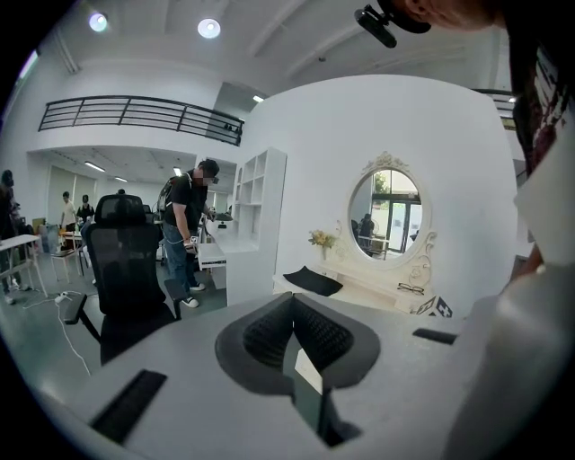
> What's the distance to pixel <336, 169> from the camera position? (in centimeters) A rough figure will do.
98 cm
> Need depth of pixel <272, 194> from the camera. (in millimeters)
1436 mm
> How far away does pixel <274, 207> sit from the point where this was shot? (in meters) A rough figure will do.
1.47 m
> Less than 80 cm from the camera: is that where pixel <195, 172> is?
no
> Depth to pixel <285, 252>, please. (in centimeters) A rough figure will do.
144 cm
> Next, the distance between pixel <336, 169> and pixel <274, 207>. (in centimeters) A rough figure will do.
76 cm
